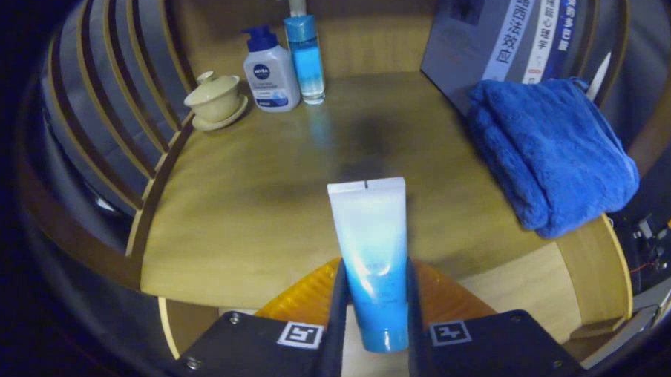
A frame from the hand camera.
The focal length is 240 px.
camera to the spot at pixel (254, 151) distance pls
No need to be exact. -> The camera is 27 centimetres from the spot at pixel (254, 151).
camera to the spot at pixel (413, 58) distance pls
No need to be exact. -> The camera is 33 centimetres from the spot at pixel (413, 58).
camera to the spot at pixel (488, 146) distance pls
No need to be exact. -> The camera is 19 centimetres from the spot at pixel (488, 146).
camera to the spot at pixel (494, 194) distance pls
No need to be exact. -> The camera is 19 centimetres from the spot at pixel (494, 194).
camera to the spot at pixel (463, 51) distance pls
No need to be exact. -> The camera is 22 centimetres from the spot at pixel (463, 51).
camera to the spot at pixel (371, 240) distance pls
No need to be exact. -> The camera is 12 centimetres from the spot at pixel (371, 240).
